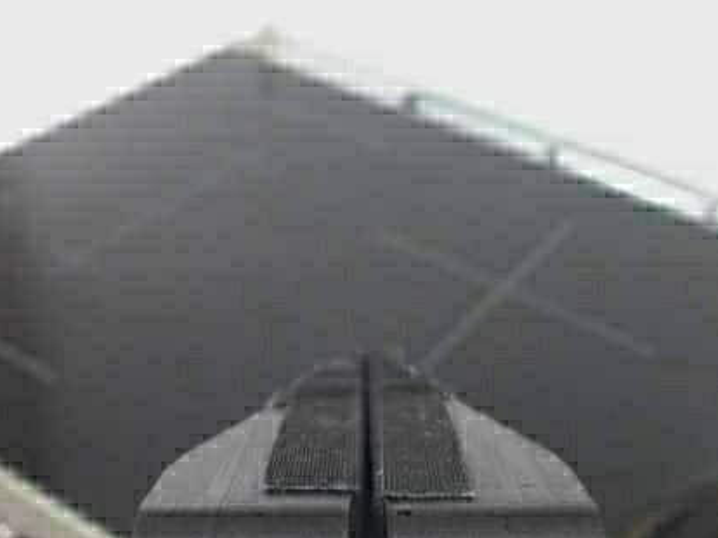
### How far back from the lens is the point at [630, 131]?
968 mm.

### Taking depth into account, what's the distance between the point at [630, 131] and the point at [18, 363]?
531 mm.

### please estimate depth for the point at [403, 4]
1015 mm.

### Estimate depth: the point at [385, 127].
1039 mm.

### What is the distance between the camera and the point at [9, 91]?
1071 mm.

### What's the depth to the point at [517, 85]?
998 mm.

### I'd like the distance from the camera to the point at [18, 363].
727 mm.

